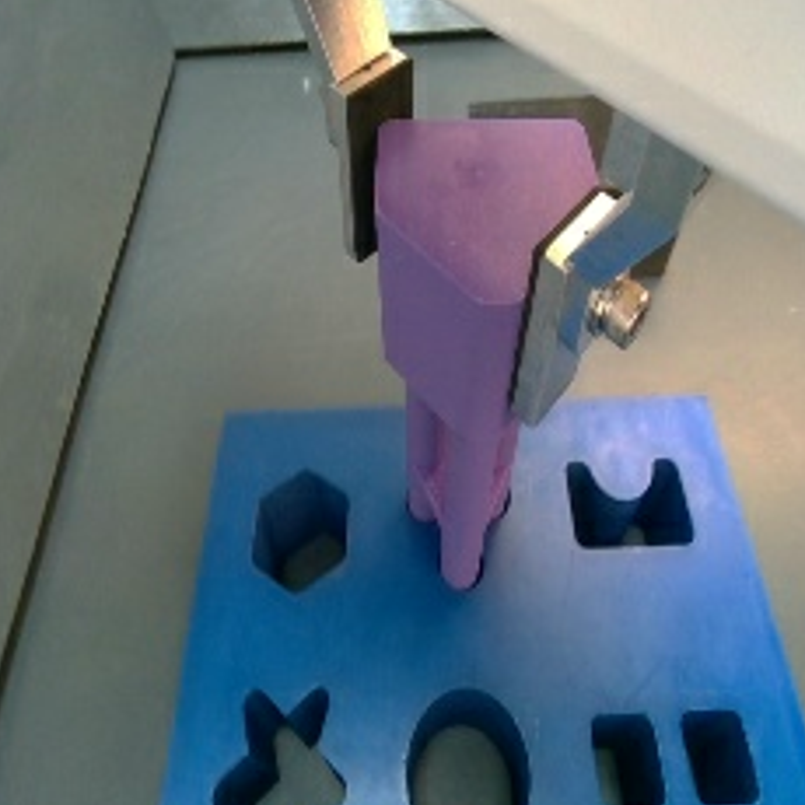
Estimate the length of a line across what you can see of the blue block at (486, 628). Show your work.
Actual size ≈ 22.5 cm
Opposite edges: (194, 628), (771, 628)
Size in pixels = 771 - 194 = 577 px
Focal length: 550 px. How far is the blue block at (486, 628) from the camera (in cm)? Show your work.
Depth = focal length · actual size / size in pixels = 550 · 22.5 / 577 = 21.4 cm
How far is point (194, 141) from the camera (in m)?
0.432
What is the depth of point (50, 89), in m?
0.363
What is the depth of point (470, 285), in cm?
12.4
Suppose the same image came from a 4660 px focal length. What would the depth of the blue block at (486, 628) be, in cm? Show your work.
Depth = focal length · actual size / size in pixels = 4660 · 22.5 / 577 = 181.7 cm
